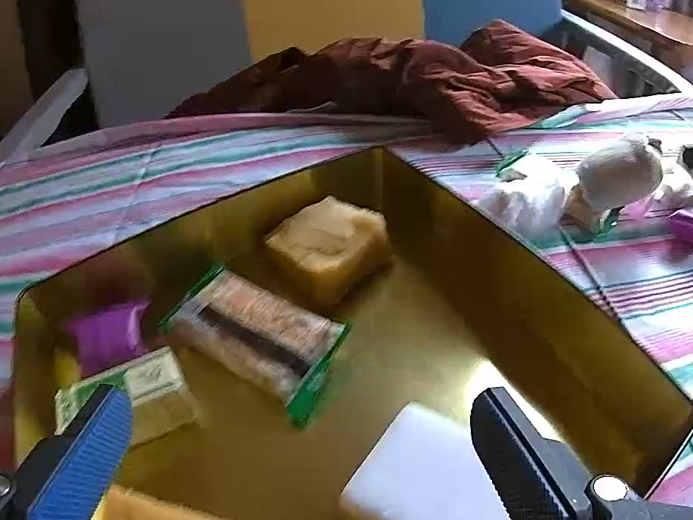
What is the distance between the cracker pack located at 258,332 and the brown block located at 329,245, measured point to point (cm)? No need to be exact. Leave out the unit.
7
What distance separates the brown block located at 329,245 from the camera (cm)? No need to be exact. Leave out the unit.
28
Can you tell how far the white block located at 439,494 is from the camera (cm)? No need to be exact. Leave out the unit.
17
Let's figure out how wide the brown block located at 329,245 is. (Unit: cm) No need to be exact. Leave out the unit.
7
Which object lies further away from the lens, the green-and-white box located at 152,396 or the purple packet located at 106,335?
purple packet
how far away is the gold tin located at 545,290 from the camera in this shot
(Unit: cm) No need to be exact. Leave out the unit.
22
